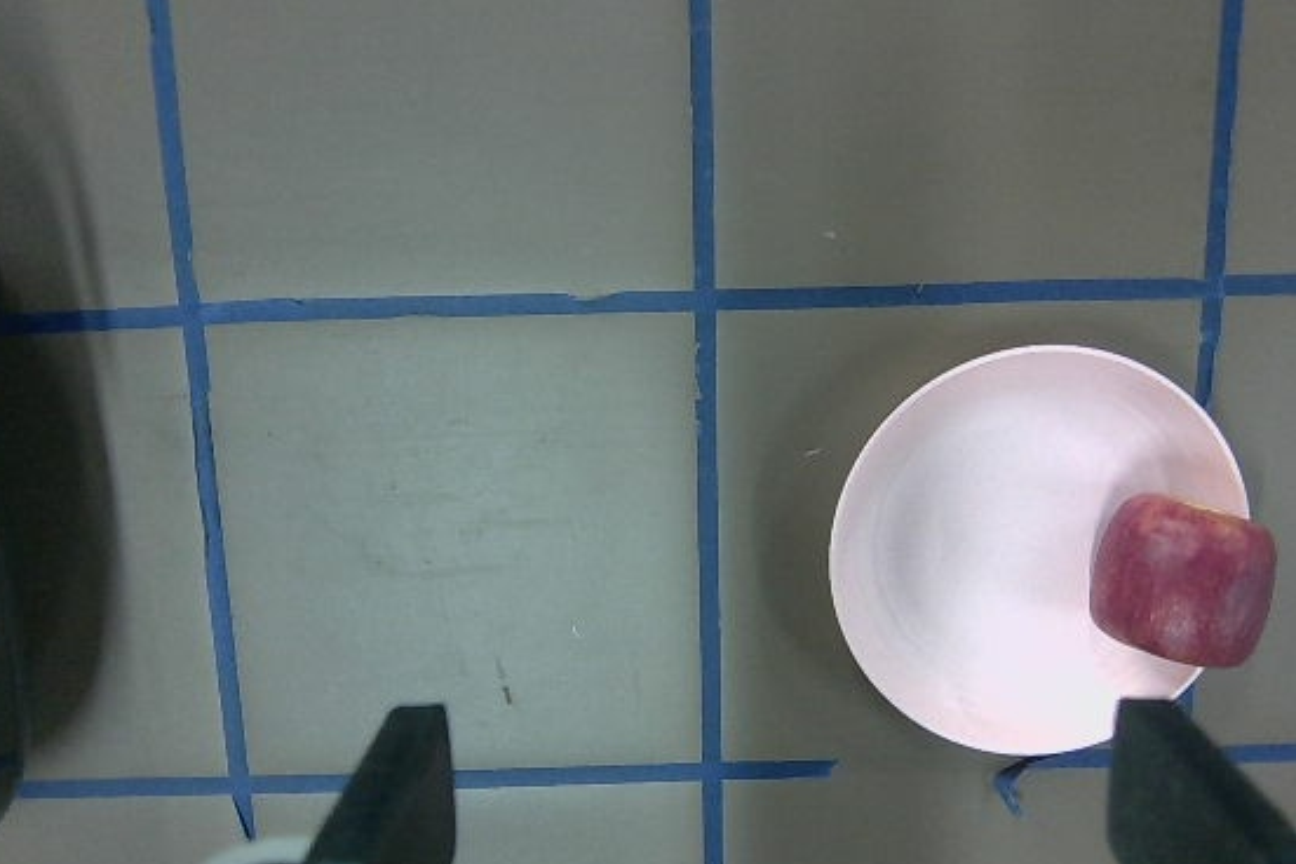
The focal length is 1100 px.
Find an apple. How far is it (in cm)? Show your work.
Location: (1184, 571)
Opposite edges: (1160, 656), (1204, 507)
Size in the image = √((1204 − 1160)² + (656 − 507)²) = 155 px
Physical size ≈ 6.7 cm
Depth = focal length × physical size ÷ size in the image = 1100 × 6.7 ÷ 155 = 47.5 cm
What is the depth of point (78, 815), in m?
0.558
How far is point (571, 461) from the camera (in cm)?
52.9
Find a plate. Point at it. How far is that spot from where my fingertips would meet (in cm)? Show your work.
Where the fingertips would meet: at (779, 730), depth ≈ 15.9 cm
Plate: at (980, 496), depth ≈ 53.1 cm
Ahead = object depth − fingertip depth = 53.1 − 15.9 = 37.2 cm
Right of the fingertips ≈ 12.4 cm
Down from the fingertips ≈ -2.3 cm
Total distance = √(ahead² + right² + down²) = √(37.2² + 12.4² + (-2.3)²) = 39.3 cm
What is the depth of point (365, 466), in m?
0.527
